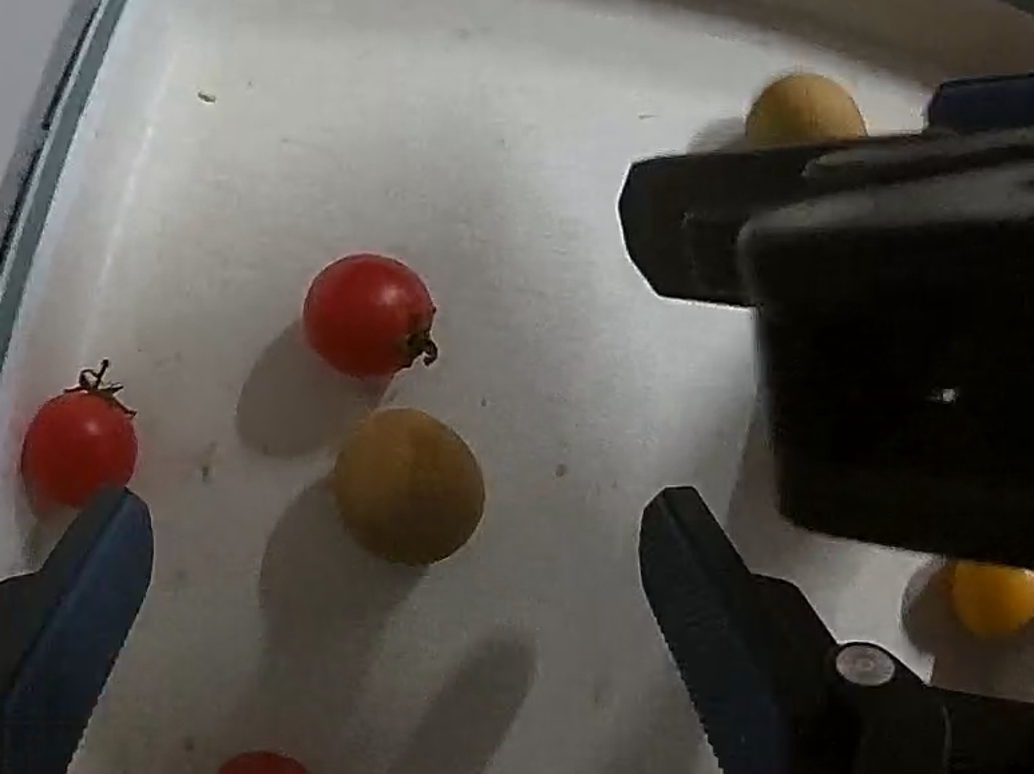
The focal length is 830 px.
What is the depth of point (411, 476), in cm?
12.8
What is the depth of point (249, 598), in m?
0.142
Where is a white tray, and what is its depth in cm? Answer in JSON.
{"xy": [301, 82], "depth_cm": 17.1}
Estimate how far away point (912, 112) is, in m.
0.165
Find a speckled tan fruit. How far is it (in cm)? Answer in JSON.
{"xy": [805, 106], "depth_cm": 14.0}
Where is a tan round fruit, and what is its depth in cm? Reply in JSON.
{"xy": [404, 475], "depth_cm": 12.8}
